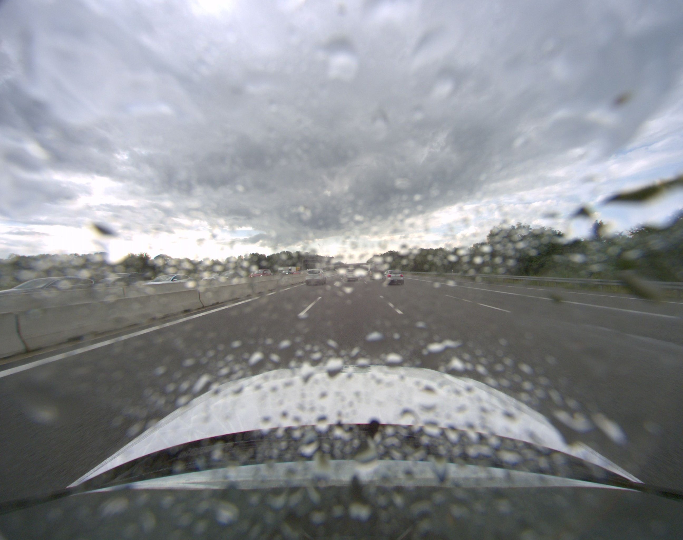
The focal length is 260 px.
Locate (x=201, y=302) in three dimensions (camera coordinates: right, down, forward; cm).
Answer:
(-634, 149, 1122)

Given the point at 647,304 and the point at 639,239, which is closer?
the point at 647,304

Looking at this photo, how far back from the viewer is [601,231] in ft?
153

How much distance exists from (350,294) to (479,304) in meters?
7.22

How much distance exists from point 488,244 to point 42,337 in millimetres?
48860

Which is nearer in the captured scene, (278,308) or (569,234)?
(278,308)

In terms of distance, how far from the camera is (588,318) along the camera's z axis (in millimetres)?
7409

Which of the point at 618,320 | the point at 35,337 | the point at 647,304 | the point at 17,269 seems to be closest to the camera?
the point at 35,337

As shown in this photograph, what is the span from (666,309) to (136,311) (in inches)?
682

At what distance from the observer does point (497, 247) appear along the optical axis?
42508 mm

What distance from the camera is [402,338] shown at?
5680mm

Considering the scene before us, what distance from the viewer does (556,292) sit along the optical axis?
14.8 metres

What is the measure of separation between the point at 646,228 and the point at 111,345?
35.4 metres

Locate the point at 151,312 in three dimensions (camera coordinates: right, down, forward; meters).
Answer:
(-6.37, 1.43, 8.37)

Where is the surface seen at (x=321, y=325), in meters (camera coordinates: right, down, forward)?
(-0.70, 1.57, 7.11)

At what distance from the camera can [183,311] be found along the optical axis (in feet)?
32.2

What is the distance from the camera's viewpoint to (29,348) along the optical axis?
5133 millimetres

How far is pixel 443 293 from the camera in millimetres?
15330

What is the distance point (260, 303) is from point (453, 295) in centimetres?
1017

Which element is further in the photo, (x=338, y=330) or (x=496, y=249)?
(x=496, y=249)

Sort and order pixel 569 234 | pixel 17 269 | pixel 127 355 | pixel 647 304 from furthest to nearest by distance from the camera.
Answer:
1. pixel 17 269
2. pixel 569 234
3. pixel 647 304
4. pixel 127 355

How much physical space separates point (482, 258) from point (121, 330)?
69.5 meters

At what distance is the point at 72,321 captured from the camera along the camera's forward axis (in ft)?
19.8
